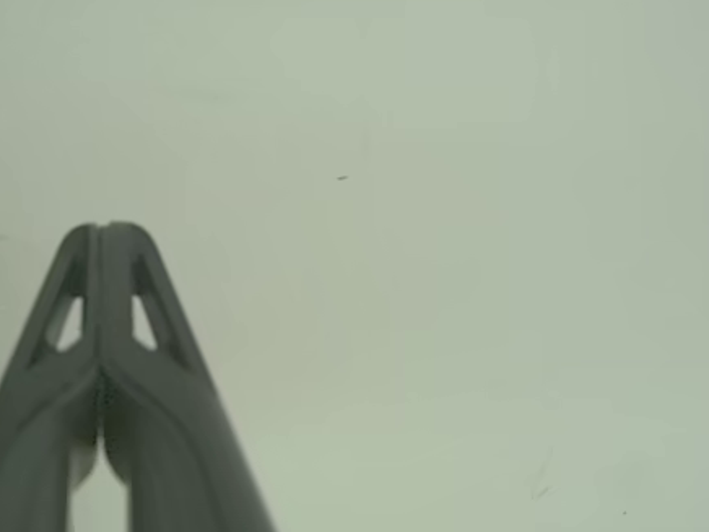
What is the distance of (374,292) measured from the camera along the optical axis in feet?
2.260

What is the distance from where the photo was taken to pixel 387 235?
0.656 metres

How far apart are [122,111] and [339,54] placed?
0.553ft

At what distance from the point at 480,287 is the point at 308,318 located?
13.8cm

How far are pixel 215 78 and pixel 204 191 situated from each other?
98 millimetres

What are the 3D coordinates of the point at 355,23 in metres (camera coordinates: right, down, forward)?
(0.002, -0.167, 0.557)

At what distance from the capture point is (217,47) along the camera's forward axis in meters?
0.565

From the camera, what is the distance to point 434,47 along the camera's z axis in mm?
568

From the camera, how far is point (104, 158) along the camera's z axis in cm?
61.5

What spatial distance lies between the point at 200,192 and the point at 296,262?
3.87 inches

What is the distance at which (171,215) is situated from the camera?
64.5cm

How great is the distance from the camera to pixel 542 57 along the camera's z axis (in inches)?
22.63

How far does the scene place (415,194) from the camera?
0.636m

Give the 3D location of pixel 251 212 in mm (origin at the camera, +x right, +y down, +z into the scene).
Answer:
(-80, -43, 638)

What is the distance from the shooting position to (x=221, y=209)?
0.639 m

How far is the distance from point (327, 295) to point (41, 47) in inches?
12.27

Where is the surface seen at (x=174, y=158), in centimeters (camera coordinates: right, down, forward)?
(-13.7, -8.5, 61.4)
